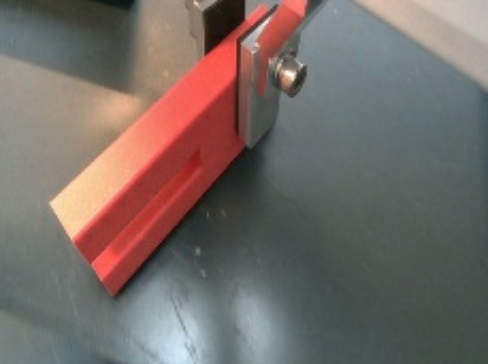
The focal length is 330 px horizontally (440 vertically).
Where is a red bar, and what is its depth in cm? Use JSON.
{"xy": [118, 211], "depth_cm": 11.8}
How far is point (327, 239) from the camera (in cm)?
14.6
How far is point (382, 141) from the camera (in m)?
0.166
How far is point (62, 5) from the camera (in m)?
0.196
